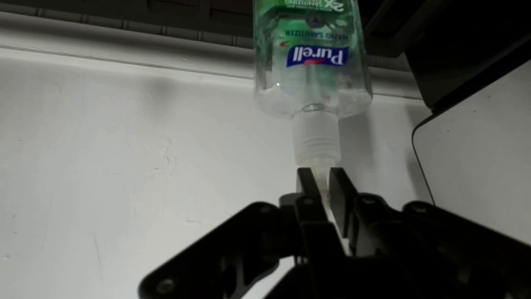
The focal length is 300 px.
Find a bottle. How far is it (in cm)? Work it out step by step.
Position in the image: (312, 84)
Opposite edges: (254, 95), (371, 94)
Apparent size = √((371 - 254)² + (95 - 94)²) = 117 px
Real size ≈ 6.5 cm
Distance from the camera = focal length · real size / apparent size = 300 · 6.5 / 117 = 16.7 cm
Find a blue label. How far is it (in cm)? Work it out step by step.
Position in the image: (305, 55)
Opposite edges: (287, 56), (348, 55)
Apparent size = √((348 - 287)² + (56 - 55)²) = 61 px
Real size ≈ 3.3 cm
Distance from the camera = focal length · real size / apparent size = 300 · 3.3 / 61 = 16.2 cm
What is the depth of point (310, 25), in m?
0.166
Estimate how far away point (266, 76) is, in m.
0.167
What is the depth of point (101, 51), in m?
0.339
